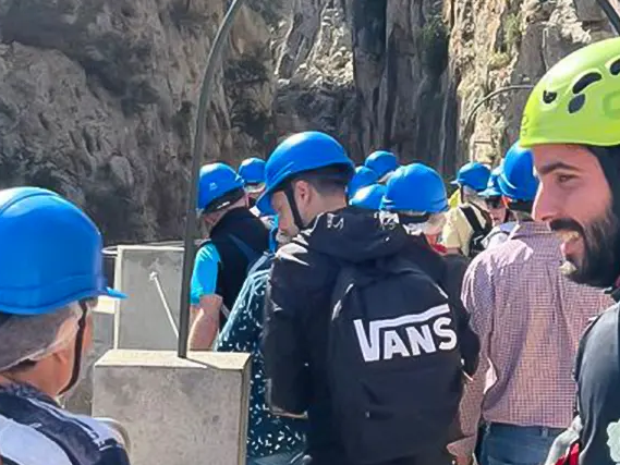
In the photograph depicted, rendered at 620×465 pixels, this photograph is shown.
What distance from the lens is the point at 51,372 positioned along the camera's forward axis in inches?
68.5

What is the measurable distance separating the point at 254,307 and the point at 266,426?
1.46 ft

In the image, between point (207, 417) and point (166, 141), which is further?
point (166, 141)

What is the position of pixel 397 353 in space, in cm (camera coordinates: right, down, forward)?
(27, 37, 321)

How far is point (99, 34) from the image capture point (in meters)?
29.2

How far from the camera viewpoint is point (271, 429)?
3.87 meters

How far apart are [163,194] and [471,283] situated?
89.0ft

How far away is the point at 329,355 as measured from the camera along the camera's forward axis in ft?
10.7

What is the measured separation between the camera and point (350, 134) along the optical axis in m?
43.5

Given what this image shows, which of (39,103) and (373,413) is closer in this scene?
(373,413)

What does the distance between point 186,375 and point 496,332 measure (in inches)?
44.7

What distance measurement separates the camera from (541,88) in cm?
184

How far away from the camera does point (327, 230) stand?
3363mm

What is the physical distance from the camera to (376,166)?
902cm

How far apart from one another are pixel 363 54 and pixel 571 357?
39.4 meters

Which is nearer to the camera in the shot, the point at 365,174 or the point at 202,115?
the point at 202,115

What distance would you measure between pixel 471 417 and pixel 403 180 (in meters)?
1.90

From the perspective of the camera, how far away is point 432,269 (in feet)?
11.6

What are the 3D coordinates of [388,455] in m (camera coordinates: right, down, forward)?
(0.24, 0.68, 3.20)

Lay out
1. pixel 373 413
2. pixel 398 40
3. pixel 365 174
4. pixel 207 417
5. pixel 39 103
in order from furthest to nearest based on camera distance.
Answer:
1. pixel 398 40
2. pixel 39 103
3. pixel 365 174
4. pixel 207 417
5. pixel 373 413

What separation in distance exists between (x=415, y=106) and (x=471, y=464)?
32.0 meters

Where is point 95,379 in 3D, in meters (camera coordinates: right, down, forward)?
(-0.78, 0.54, 3.89)

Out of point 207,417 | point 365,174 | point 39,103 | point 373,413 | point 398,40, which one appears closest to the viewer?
point 373,413
